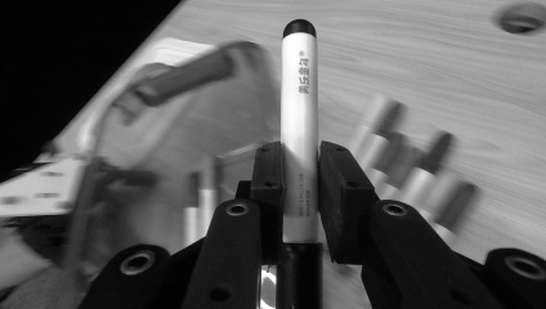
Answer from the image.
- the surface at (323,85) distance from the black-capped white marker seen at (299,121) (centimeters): 26
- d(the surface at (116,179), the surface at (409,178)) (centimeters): 33
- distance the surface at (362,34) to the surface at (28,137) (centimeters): 75
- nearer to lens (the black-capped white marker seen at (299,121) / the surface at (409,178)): black-capped white marker seen at (299,121)
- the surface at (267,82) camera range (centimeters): 20
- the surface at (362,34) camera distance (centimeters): 37
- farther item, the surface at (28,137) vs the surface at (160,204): surface at (28,137)
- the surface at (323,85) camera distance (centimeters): 35
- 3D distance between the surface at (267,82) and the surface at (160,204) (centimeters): 23
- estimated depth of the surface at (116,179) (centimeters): 34
